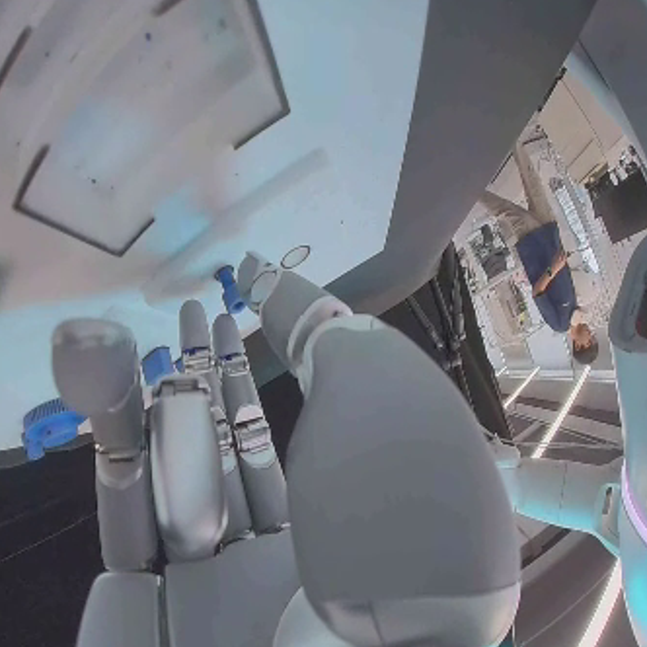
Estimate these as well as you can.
which of the surface at (412, 168) and the surface at (492, 306) does the camera see from farther away
The surface at (492, 306)
Judge whether the surface at (499, 320) lies more than 200 inches away from the camera. Reply YES or NO.
NO
How far off is the surface at (215, 248) from whoever took this picture? Round it.
5 inches
